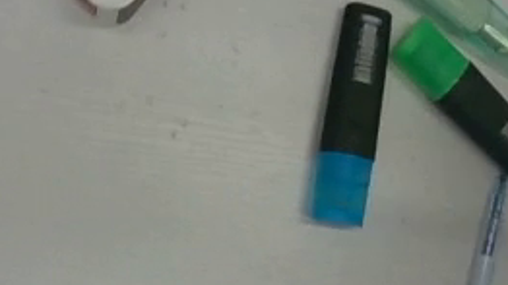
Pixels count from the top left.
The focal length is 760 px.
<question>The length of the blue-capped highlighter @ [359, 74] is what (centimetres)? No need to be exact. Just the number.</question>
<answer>10</answer>
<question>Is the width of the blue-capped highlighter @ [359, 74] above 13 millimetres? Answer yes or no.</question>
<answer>Yes.</answer>
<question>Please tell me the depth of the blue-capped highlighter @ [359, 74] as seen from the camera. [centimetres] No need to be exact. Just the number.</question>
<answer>36</answer>
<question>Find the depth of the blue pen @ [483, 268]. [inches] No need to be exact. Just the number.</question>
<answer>15</answer>
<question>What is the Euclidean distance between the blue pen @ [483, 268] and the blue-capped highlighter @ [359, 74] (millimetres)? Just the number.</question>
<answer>118</answer>
